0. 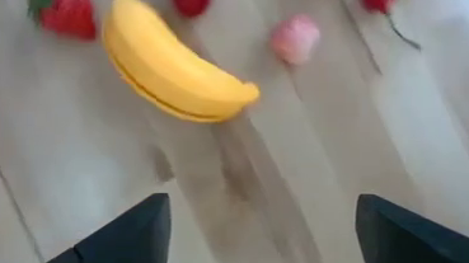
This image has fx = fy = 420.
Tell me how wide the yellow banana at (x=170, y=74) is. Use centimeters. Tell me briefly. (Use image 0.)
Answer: The yellow banana at (x=170, y=74) is roughly 3.6 centimeters across.
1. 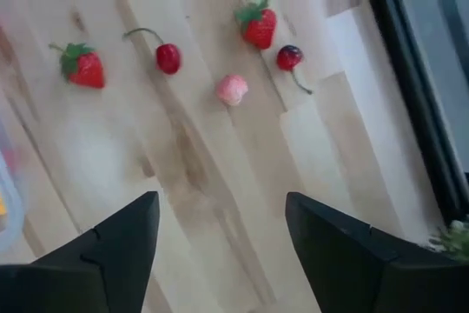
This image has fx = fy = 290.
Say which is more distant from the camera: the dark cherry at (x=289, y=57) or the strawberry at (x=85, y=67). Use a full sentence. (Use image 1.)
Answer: Of the dark cherry at (x=289, y=57) and the strawberry at (x=85, y=67), the more remote from the camera is the dark cherry.
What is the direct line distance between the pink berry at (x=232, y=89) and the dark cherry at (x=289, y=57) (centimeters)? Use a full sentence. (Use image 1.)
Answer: The straight-line distance between the pink berry at (x=232, y=89) and the dark cherry at (x=289, y=57) is 6.5 centimeters.
